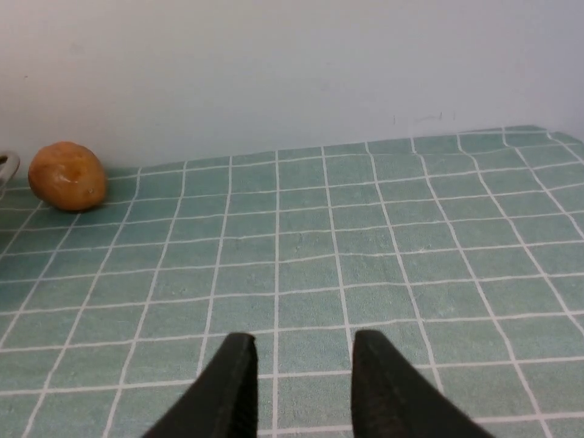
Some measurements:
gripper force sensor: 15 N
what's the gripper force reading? 15 N
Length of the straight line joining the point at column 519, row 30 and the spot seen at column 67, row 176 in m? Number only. 0.437
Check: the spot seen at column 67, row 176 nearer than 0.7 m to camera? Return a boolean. true
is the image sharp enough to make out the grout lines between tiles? Yes, the grout lines are clearly visible.
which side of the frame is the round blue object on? The round object is on the left, but it's orange-brown, not blue.
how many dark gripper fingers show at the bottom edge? Two dark gripper fingers are visible.
